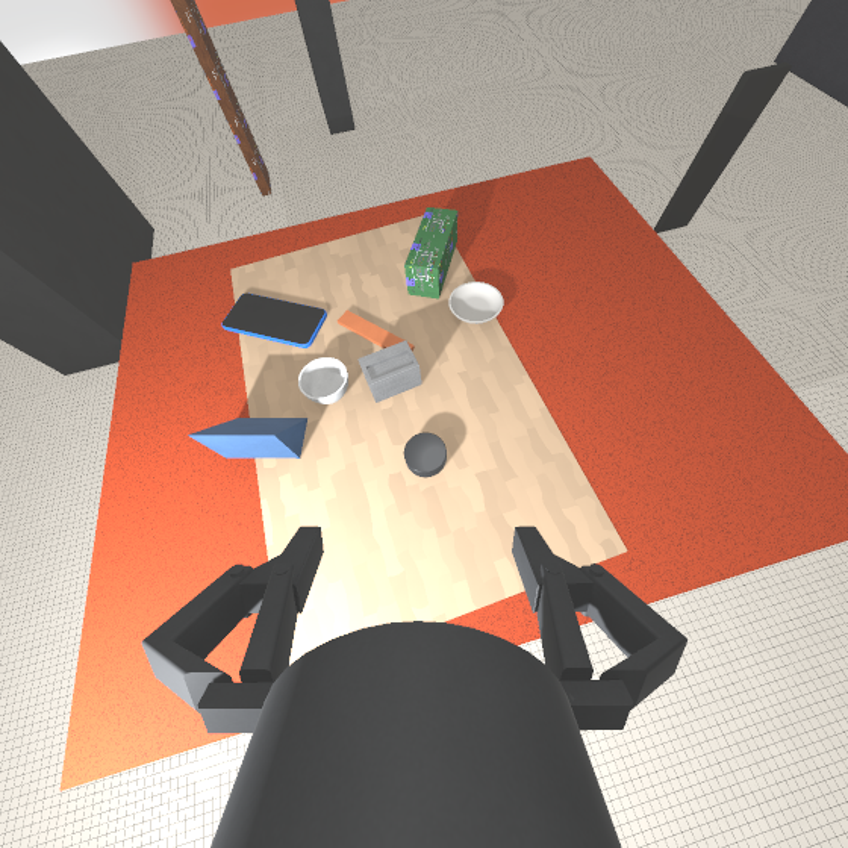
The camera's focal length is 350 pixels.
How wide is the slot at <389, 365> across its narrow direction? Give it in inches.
1 inch.

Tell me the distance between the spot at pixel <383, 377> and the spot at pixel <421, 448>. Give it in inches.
4 inches.

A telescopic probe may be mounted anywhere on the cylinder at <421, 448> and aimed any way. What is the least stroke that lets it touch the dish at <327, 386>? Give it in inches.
4 inches.

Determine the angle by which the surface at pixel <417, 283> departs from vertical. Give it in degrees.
0 deg.

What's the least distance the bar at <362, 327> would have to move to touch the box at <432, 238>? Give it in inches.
3 inches.

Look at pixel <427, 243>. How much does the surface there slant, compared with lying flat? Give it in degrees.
0 deg.

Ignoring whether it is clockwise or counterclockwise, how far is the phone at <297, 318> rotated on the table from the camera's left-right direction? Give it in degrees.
18 deg.

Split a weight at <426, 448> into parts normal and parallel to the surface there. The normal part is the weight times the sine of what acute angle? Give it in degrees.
90 deg.

